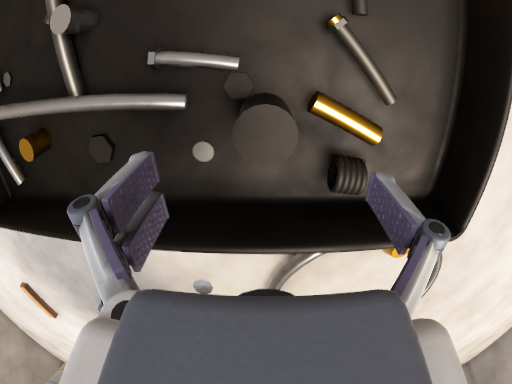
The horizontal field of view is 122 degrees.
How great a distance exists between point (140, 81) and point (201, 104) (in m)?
0.055

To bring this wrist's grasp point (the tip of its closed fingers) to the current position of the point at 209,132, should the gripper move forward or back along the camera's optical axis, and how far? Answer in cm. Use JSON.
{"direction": "forward", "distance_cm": 5.4}

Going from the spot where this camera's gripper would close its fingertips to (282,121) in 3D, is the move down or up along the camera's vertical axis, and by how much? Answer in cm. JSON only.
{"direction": "up", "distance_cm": 3.7}

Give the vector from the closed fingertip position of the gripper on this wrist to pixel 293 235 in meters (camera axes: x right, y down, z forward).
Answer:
(0.024, 0.037, 0.048)

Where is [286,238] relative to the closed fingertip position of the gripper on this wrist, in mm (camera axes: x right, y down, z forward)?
(18, 39, 45)

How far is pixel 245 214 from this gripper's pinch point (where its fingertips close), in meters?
0.076

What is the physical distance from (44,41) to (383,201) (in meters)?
0.304

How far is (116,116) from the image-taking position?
0.586 ft

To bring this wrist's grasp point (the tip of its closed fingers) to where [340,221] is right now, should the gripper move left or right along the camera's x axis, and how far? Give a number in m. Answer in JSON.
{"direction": "right", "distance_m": 0.066}

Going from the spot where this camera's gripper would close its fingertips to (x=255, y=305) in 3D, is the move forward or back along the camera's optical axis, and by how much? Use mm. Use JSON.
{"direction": "back", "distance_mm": 111}

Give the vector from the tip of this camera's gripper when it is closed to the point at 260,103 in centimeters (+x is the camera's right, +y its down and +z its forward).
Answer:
(-0.2, -4.8, 0.2)

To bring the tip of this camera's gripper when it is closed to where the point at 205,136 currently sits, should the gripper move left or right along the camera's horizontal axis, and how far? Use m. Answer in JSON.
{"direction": "left", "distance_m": 0.046}

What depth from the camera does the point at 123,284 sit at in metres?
0.055

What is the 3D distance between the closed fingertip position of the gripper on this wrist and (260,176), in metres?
0.075

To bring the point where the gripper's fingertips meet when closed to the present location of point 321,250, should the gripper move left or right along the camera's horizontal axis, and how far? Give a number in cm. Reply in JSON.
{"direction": "right", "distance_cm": 4.4}

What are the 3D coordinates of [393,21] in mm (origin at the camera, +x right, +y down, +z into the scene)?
(105, -130, 131)

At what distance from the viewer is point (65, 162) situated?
203mm

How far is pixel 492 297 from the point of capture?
0.392m

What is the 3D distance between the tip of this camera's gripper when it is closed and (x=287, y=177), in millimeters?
78

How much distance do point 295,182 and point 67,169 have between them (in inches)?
9.50
